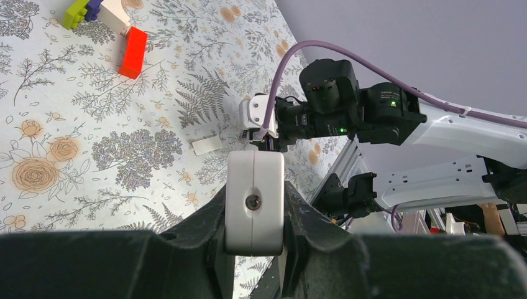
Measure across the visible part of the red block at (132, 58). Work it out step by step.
Real size ≈ 7.9 cm
Edges: (128, 77), (139, 29)
Size in pixels = √((139 − 128)² + (77 − 29)²) = 49 px
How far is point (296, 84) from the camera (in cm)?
74.4
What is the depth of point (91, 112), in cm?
35.9
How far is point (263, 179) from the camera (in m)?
0.09
